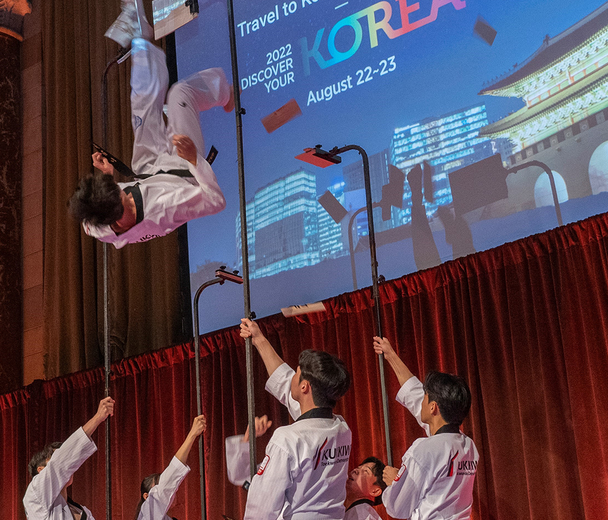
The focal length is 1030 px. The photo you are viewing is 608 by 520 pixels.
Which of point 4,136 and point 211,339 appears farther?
point 4,136

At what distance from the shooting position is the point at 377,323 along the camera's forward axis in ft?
13.9

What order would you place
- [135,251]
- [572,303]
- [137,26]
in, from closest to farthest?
[137,26] → [572,303] → [135,251]

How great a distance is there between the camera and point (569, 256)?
4.71 metres

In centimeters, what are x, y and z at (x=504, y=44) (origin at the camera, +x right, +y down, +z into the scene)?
(104, -112, 522)

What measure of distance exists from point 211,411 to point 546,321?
2.22 meters

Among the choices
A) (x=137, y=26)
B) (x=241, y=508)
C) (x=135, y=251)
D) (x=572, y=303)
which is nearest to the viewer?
(x=137, y=26)

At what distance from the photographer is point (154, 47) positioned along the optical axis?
3.57 metres

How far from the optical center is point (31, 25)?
8.50 metres

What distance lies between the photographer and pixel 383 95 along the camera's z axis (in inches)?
223

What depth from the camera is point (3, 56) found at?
8306 mm

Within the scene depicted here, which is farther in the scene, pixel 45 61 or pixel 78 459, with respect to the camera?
pixel 45 61

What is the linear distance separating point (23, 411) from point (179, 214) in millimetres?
3959

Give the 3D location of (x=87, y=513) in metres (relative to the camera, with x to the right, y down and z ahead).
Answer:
(-1.05, 1.24, 5.14)

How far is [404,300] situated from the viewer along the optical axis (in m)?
5.30

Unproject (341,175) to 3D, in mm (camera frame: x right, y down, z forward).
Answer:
(212, -482, 5834)

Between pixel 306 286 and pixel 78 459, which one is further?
pixel 306 286

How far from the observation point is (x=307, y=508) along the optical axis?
361 centimetres

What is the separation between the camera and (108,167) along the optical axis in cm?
365

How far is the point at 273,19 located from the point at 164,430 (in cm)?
258

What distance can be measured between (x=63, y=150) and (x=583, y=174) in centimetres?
428

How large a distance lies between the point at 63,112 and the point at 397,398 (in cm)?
450

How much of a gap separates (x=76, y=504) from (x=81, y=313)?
2.49 metres
